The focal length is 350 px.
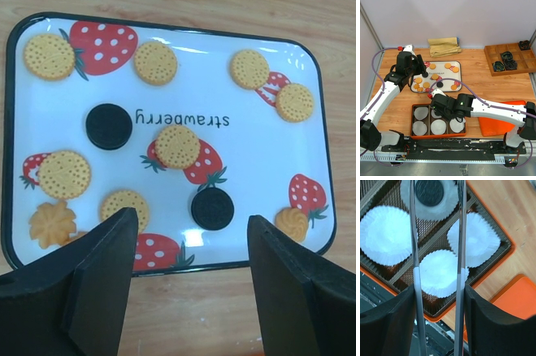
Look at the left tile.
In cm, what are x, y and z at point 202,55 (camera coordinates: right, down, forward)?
(2.9, -14.2, 40.4)

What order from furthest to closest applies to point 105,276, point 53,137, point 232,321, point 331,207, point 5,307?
1. point 331,207
2. point 232,321
3. point 53,137
4. point 105,276
5. point 5,307

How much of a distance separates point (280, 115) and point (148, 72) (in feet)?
0.54

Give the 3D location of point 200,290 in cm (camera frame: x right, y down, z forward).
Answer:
(2.4, 11.8, 37.0)

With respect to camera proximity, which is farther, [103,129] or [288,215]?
[288,215]

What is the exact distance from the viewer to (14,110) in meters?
0.34

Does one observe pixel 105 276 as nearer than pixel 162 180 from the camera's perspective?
Yes

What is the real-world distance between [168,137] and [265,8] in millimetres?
225

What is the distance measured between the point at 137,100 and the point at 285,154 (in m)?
0.18

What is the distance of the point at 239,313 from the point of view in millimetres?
377

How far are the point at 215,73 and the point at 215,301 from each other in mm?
255

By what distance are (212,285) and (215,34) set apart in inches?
11.26

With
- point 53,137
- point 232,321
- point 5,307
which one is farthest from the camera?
point 232,321

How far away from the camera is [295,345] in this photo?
77mm

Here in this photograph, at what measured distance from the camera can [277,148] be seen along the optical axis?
1.353 feet

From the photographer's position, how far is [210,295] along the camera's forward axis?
0.37 m

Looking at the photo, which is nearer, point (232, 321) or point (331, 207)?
point (232, 321)

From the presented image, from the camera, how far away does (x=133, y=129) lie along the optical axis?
373 mm

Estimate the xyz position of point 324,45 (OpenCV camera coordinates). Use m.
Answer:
(0.197, -0.178, 0.459)

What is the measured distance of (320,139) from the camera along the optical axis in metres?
0.42

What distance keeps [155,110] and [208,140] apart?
6.7cm

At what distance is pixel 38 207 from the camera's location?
337mm

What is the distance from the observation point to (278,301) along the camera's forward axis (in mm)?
93
